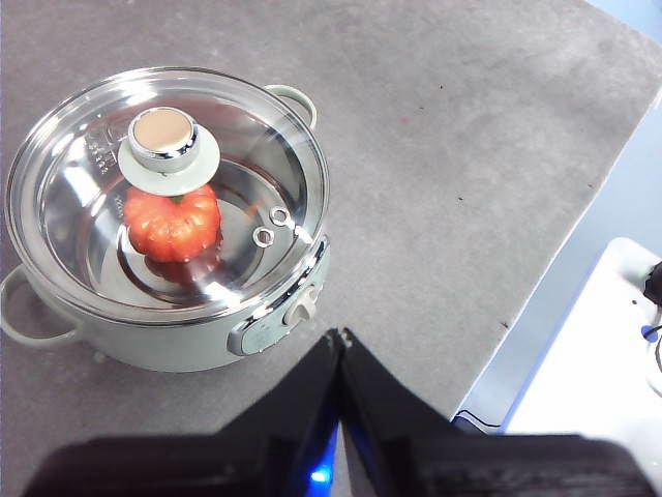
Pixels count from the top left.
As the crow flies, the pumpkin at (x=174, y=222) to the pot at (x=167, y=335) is 10.1cm.
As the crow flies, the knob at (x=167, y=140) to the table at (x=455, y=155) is 39.0cm.
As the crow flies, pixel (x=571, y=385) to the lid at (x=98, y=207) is 48.3cm.
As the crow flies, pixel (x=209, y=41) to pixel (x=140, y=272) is 37.0cm.
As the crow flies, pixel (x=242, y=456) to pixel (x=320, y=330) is 42.5cm.
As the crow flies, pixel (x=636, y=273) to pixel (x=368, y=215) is 31.9cm.
